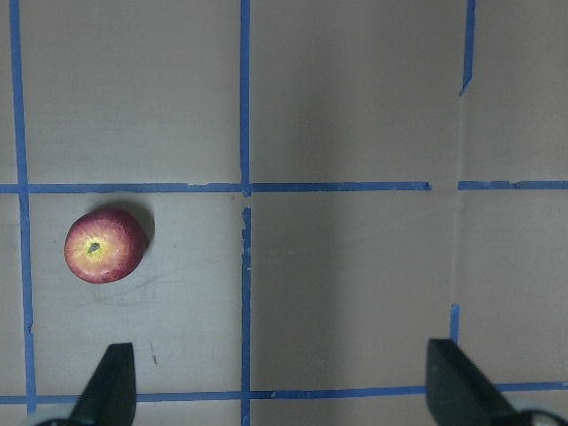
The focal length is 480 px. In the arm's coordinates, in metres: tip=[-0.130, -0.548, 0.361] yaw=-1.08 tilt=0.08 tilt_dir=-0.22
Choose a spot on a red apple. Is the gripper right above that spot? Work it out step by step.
Red apple: at (105, 240)
Where the gripper would land: (237, 215)
Error right in the picture ≈ -0.129 m
Error up in the picture ≈ -0.014 m
Picture right, in the arm's axes = (cos(yaw), sin(yaw)) = (cos(-1.08), sin(-1.08)) = (0.471, -0.882)
Picture up, in the arm's axes = (-sin(yaw), cos(yaw)) = (0.882, 0.471)
Move = error right · picture right + error up · picture up = -0.129 · (0.471, -0.882) + (-0.014) · (0.882, 0.471) = (-0.073, 0.107) m
Target = tip + move = (-0.130, -0.548) + (-0.073, 0.107) = (-0.203, -0.441) m
Distance to move = √((-0.073)² + 0.107²) = 0.130 m
Lined up (within 0.02 m)? 0.130 ≥ 0.02, so no
